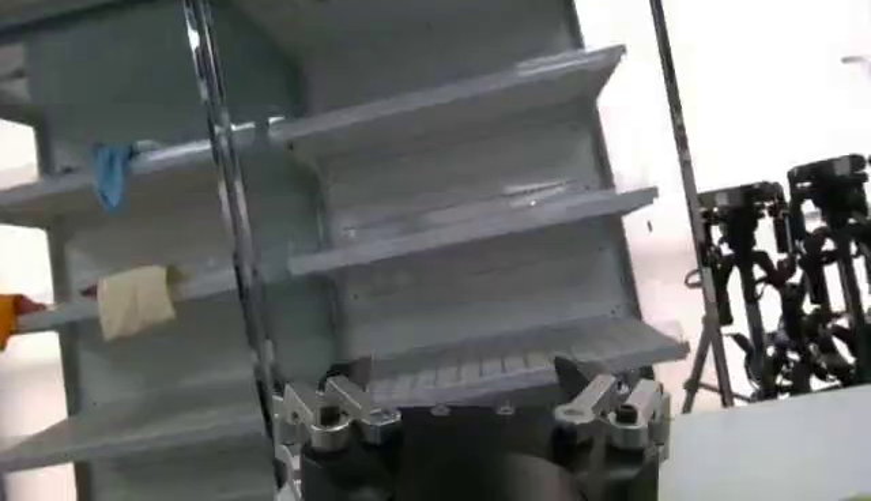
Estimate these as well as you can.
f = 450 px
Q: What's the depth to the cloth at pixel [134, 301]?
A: 110.8 cm
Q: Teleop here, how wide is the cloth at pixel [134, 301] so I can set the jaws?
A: 18.5 cm
